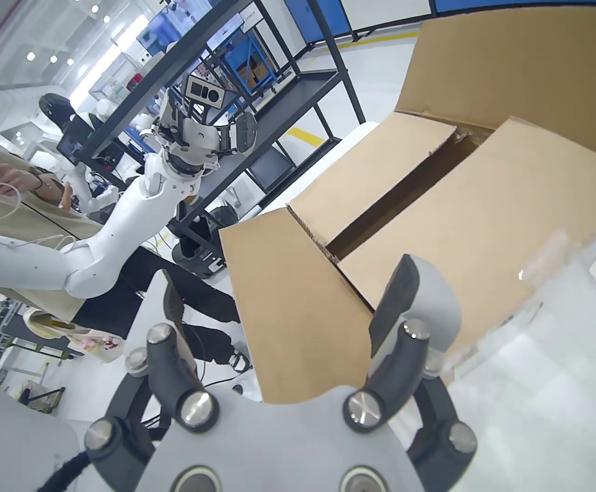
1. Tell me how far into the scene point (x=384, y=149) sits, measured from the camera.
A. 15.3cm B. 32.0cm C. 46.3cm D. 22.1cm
B.
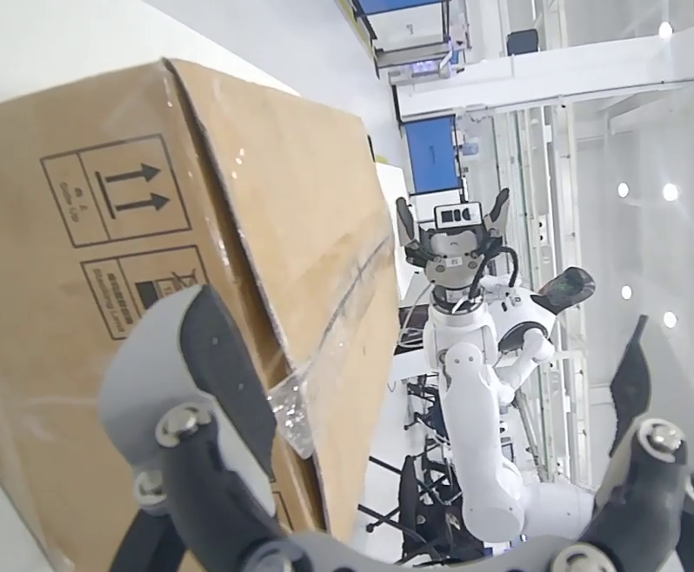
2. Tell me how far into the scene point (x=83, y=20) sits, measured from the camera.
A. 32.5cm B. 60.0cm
A.
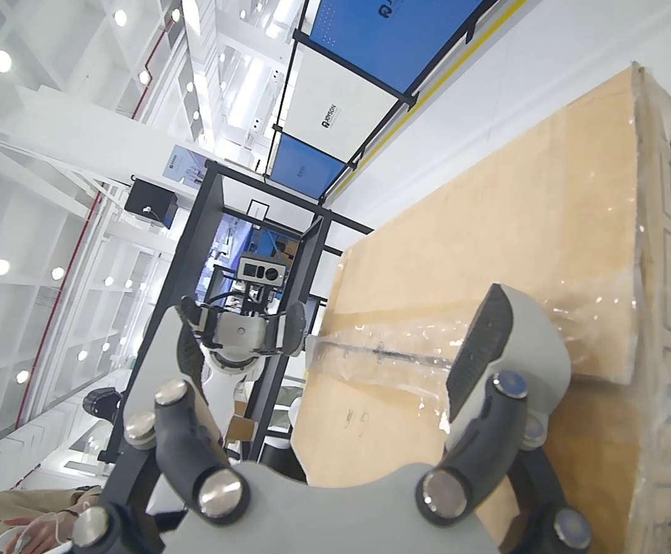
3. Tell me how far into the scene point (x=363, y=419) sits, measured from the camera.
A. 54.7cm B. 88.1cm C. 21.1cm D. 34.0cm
C.
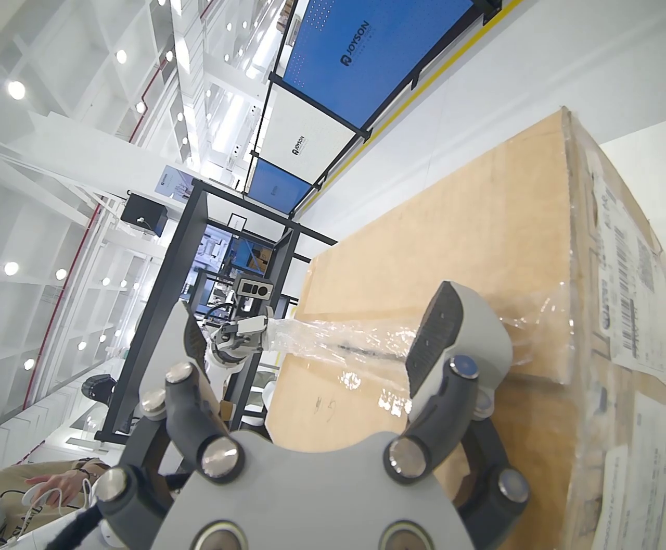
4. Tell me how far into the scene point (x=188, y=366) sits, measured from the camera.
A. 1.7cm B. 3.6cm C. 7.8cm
C.
